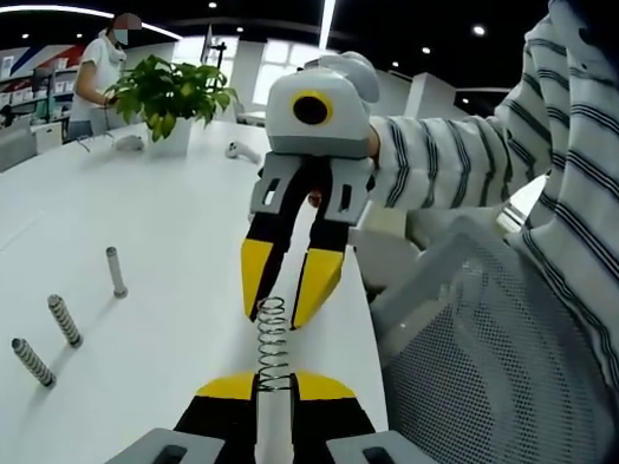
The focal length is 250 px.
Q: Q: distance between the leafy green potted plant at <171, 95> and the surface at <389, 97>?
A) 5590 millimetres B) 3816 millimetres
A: A
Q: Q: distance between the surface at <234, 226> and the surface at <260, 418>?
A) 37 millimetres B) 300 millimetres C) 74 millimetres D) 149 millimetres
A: B
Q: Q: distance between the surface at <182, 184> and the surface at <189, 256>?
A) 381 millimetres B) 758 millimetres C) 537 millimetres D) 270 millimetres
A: D
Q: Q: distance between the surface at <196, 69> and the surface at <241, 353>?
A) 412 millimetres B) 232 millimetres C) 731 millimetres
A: C
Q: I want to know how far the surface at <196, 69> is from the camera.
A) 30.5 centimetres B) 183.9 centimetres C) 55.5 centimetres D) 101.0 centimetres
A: C
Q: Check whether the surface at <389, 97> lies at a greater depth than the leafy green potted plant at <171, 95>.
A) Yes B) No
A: A
